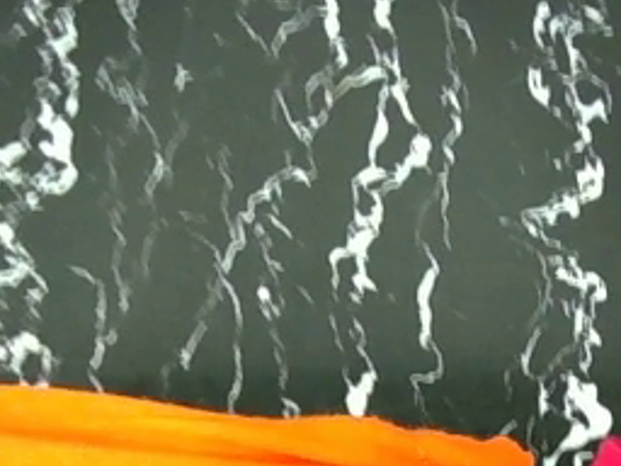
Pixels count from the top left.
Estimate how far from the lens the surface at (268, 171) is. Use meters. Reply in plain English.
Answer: In this image, the depth of the surface at (268, 171) is roughly 0.602 meters.
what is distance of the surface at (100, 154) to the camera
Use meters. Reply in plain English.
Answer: The surface at (100, 154) is at a depth of 0.624 meters.
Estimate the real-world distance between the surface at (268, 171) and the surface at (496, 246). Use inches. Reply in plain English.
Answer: The distance separating the surface at (268, 171) and the surface at (496, 246) is roughly 5.8 inches.
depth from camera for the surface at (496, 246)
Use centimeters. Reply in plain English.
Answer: The surface at (496, 246) sits 55.6 centimeters from the camera.
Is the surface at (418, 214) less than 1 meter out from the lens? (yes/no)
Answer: yes
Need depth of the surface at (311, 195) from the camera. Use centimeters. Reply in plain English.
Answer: The depth of the surface at (311, 195) is 59.0 centimeters.
